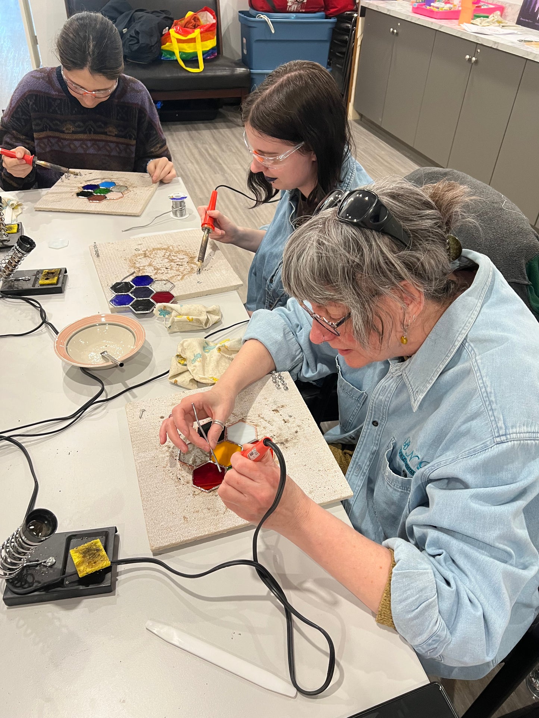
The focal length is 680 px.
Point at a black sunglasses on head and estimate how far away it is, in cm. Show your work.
Position in the image: (365, 213)
Endpoints: (327, 195), (411, 237)
Size in the image = sqrt((411 - 327)^2 + (237 - 195)^2) = 94 px
Actual size: about 11.3 cm
Distance from the camera = focal length * actual size / size in the image = 680 * 11.3 / 94 = 81.7 cm
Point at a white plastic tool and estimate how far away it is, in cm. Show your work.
Position in the image: (222, 658)
Endpoints: (146, 624), (295, 694)
Size in the image = sqrt((295 - 146)^2 + (694 - 624)^2) = 165 px
Actual size: about 19.2 cm
Distance from the camera = focal length * actual size / size in the image = 680 * 19.2 / 165 = 79.1 cm
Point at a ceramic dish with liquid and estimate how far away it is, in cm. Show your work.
Position in the image: (99, 340)
Endpoints: (55, 348), (145, 332)
Size in the image = sqrt((145 - 55)^2 + (348 - 332)^2) = 91 px
Actual size: about 15.9 cm
Distance from the camera = focal length * actual size / size in the image = 680 * 15.9 / 91 = 118.8 cm
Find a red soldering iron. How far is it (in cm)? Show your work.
Position in the image: (207, 230)
Endpoints: (197, 274), (215, 189)
Size in the image = sqrt((215 - 197)^2 + (274 - 189)^2) = 87 px
Actual size: about 18.6 cm
Distance from the camera = focal length * actual size / size in the image = 680 * 18.6 / 87 = 145.4 cm
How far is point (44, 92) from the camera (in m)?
1.753
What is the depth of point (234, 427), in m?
1.031
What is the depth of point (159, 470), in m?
0.961
